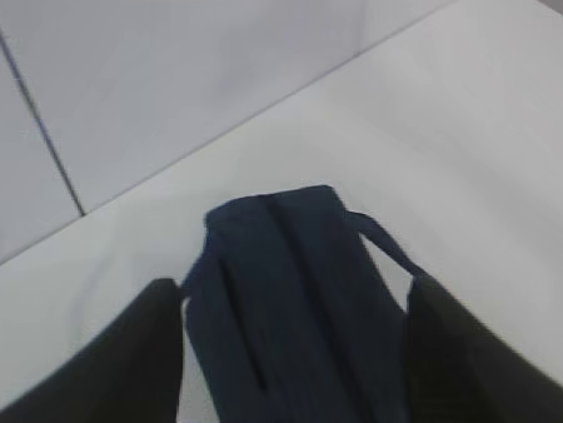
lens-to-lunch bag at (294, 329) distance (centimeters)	39.0
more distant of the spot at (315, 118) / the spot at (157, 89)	spot at (315, 118)
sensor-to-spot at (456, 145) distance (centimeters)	70.7
